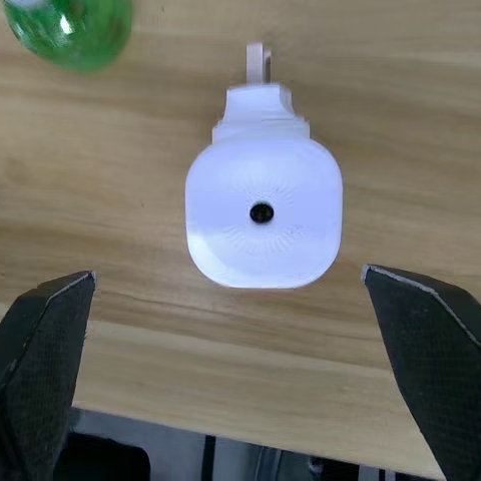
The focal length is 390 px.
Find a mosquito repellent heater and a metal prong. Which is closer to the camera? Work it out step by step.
Mosquito repellent heater: at (265, 185), depth: about 12.5 cm
Metal prong: at (259, 55), depth: about 15.6 cm
Depths: 12.5 < 15.6
Closer to the camera: mosquito repellent heater
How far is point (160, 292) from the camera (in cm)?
19.8
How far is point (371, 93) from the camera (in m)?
0.159
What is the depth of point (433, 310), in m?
0.075
